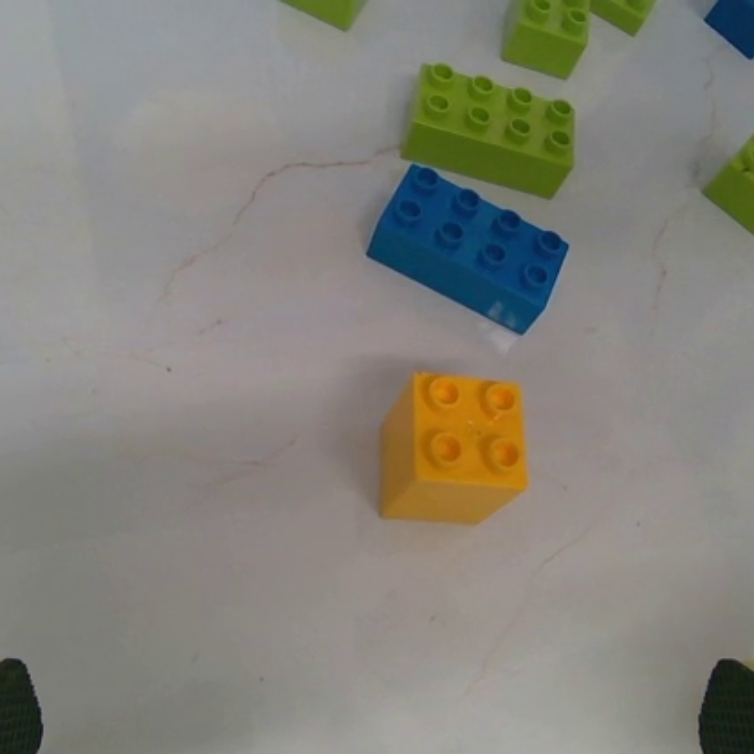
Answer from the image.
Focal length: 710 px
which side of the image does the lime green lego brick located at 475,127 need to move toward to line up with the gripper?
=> left
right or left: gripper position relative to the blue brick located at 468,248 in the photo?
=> left
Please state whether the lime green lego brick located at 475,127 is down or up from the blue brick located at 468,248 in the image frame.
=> up
